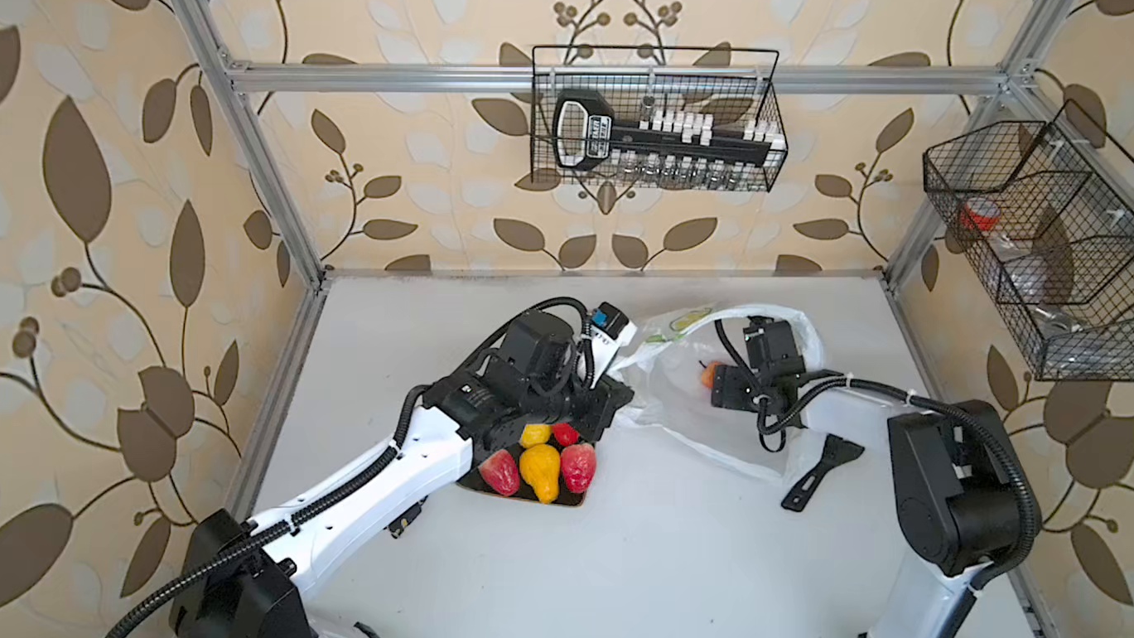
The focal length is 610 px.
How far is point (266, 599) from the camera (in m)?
0.404
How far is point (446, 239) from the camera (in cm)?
120.6
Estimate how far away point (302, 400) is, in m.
1.070
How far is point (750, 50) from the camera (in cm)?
92.1
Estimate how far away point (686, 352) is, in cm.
108.9
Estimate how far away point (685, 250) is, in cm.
122.1
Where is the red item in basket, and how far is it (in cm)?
(980, 214), 89.2 cm
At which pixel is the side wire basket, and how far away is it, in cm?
(1097, 275), 74.1 cm
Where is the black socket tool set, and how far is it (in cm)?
(687, 147), 83.8 cm
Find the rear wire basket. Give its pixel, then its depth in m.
(588, 128), 0.850 m
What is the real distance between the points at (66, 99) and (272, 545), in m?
0.585
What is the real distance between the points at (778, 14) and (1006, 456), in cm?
67.1
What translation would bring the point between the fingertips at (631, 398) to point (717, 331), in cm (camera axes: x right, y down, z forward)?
12.2, -8.5, 5.5
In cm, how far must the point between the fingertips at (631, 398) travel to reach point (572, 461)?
19.6
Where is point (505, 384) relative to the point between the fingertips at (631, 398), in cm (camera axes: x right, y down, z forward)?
-14.2, -3.1, -16.8
